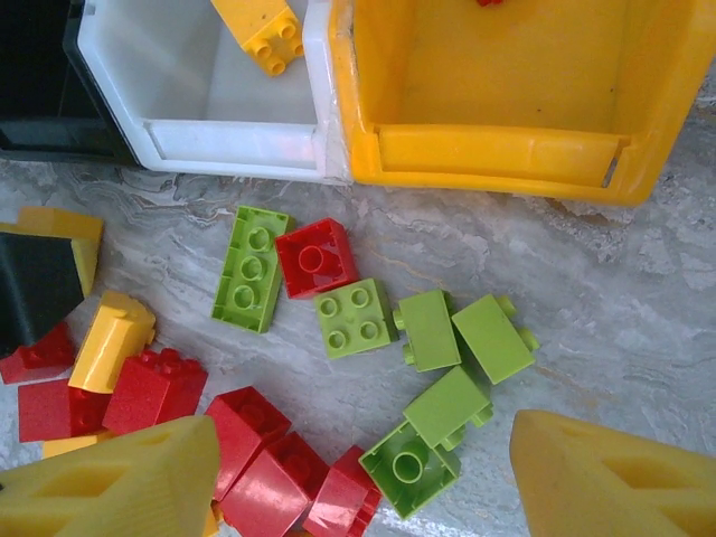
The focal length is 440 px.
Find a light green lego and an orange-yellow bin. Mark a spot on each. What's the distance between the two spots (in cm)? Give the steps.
Light green lego: at (421, 313), depth: about 18.3 cm
Orange-yellow bin: at (540, 97), depth: about 20.5 cm
Difference across the image: about 11.6 cm
Depth difference = 20.5 - 18.3 = 2.2 cm
Straight-line distance = sqrt(difference across the image^2 + depth difference^2) = sqrt(11.6^2 + 2.2^2) = 11.8 cm
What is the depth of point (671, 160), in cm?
18.9
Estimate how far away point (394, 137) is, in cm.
18.0
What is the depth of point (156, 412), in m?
0.218
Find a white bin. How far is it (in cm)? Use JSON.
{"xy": [195, 106], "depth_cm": 25.3}
